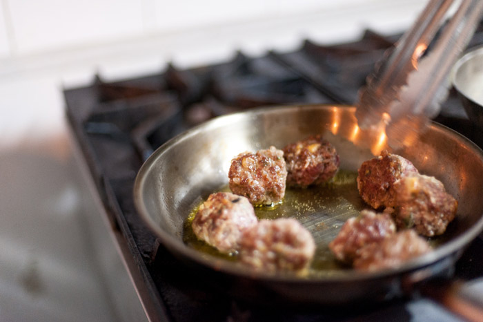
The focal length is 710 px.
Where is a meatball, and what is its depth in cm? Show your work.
Location: (391, 251)
Opposite edges: (354, 263), (425, 240)
Apparent size = √((425 - 354)² + (263 - 240)²) = 75 px
Actual size ≈ 4.5 cm
Depth = focal length × actual size / apparent size = 710 × 4.5 / 75 = 42.6 cm
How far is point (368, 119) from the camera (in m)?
0.537
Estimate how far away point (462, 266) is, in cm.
47.0
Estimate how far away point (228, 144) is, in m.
0.577
